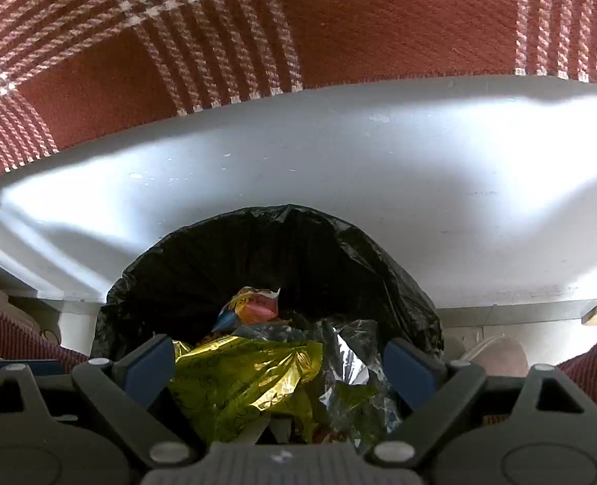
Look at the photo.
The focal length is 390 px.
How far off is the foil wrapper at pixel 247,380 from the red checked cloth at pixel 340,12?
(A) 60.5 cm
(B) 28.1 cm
B
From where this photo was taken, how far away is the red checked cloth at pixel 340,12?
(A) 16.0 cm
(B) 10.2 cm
A
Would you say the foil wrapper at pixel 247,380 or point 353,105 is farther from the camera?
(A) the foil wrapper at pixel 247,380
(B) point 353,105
A
